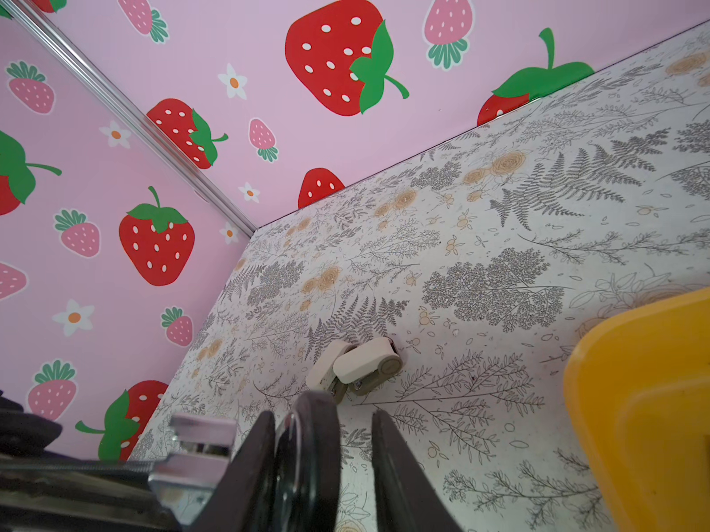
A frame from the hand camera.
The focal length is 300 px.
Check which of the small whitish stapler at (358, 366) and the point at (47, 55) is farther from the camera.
point at (47, 55)
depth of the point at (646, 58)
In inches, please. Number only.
15.0
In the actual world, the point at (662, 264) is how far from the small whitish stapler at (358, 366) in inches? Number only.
9.9
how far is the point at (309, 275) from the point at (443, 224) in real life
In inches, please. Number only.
9.4
